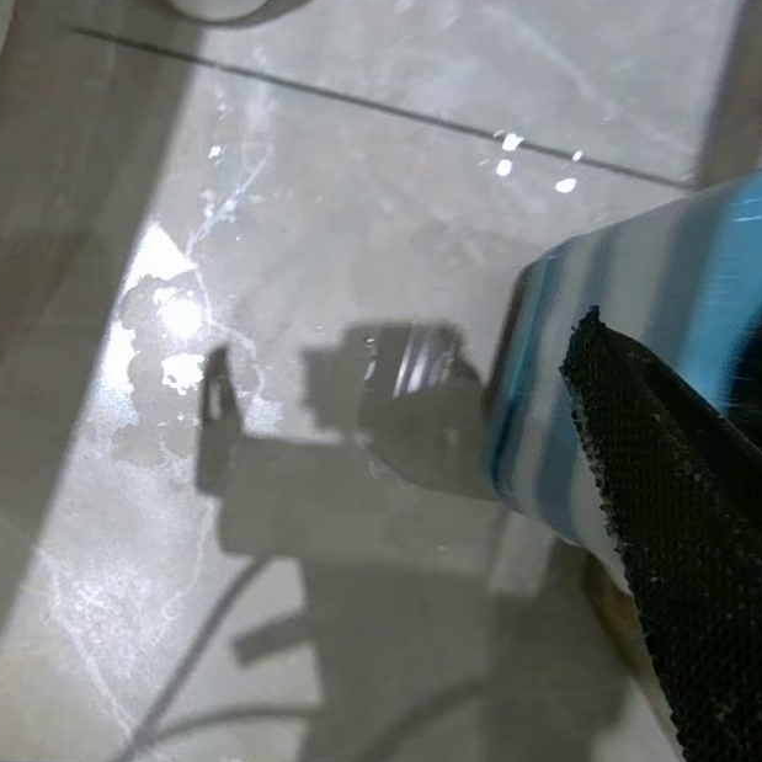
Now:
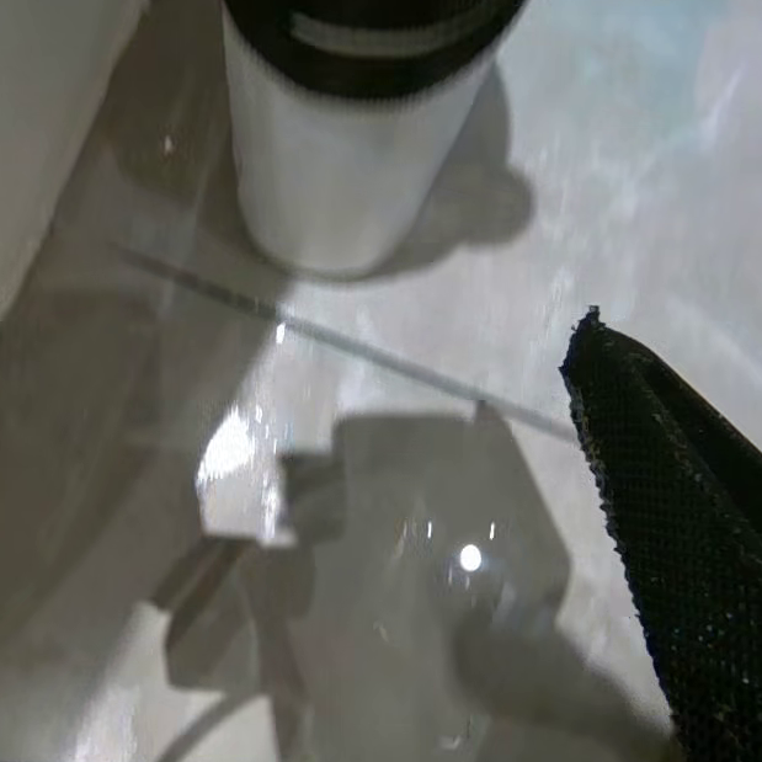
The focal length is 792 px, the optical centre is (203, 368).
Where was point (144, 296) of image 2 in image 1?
[93, 57]
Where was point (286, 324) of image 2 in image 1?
[203, 63]
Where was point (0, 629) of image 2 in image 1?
[23, 319]
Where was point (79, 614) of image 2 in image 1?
[79, 300]
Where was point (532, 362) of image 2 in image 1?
[388, 67]
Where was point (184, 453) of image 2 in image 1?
[139, 171]
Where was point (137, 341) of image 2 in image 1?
[93, 93]
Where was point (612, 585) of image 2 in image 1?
[458, 222]
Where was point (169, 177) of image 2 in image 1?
out of view
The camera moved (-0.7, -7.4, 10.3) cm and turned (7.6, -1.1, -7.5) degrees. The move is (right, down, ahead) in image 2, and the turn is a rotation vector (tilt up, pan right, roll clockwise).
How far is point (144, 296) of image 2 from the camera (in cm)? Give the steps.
In image 1: (93, 57)
Lens distortion: small
Corrected for the turn = (93, 57) rotated by (-7.6, 1.1, 7.5) degrees = (146, 163)
Disparity in y = 163 - 296 = -133 px
Pixels from centre = 163 - 368 = -205 px
Depth = (focal length * move down - pixels from centre * move ahead) / disparity = (792 * (-7.4) - (-205) * 10.3) / (-133) = (-5860.8 - (-2111.5)) / (-133) = -3749.3 / (-133) = 28.2 cm
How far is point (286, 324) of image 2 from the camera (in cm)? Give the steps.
In image 1: (203, 63)
Lens distortion: small
Corrected for the turn = (203, 63) rotated by (-7.6, 1.1, 7.5) degrees = (249, 181)
Disparity in y = 181 - 324 = -143 px
Pixels from centre = 181 - 368 = -187 px
Depth = (focal length * move down - pixels from centre * move ahead) / disparity = (792 * (-7.4) - (-187) * 10.3) / (-143) = (-5860.8 - (-1926.1)) / (-143) = -3934.7 / (-143) = 27.5 cm
